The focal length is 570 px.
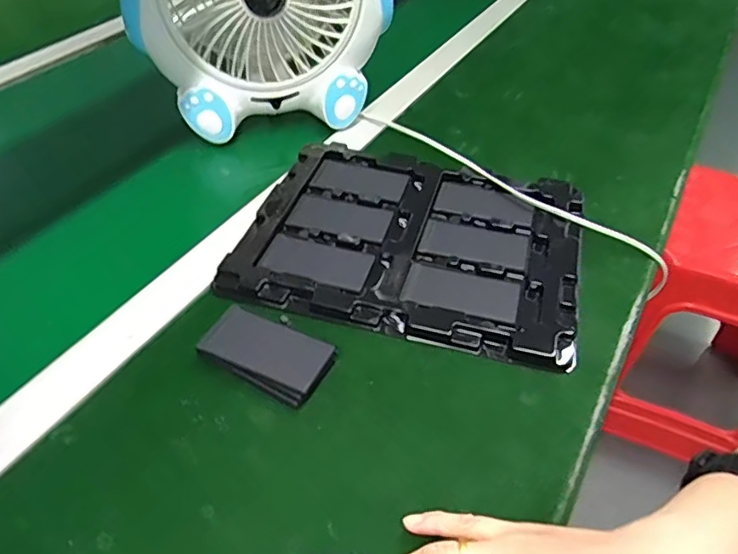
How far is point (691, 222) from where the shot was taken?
978 millimetres

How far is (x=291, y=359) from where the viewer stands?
1.285 ft

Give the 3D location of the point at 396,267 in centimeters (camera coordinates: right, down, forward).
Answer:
(2.3, -0.8, 47.1)

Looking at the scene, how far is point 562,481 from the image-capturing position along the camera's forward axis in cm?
34.1

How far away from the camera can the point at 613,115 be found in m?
0.762

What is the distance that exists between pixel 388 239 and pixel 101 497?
282 mm

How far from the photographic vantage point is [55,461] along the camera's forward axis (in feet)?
1.151

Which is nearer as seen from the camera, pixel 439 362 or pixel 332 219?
pixel 439 362

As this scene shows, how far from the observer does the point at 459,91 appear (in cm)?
71.6

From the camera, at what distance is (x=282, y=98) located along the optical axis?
2.006 ft

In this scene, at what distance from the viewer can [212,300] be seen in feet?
1.444

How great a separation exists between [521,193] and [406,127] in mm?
161

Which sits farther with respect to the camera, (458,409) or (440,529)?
(458,409)

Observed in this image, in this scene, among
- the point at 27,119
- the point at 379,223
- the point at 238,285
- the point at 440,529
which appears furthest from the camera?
the point at 27,119

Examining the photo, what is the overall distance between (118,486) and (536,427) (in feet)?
0.844

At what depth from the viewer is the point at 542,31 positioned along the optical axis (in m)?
0.989

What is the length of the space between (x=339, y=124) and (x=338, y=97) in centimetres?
2.9

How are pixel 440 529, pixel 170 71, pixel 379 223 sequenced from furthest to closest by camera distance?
pixel 170 71, pixel 379 223, pixel 440 529

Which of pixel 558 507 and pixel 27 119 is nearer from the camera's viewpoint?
pixel 558 507

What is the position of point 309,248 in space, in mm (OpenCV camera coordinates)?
(-50, -24, 482)

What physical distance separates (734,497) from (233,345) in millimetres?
307

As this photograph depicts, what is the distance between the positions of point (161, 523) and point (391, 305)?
0.208m

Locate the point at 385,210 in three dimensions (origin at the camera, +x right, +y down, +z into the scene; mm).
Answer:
(15, -60, 518)
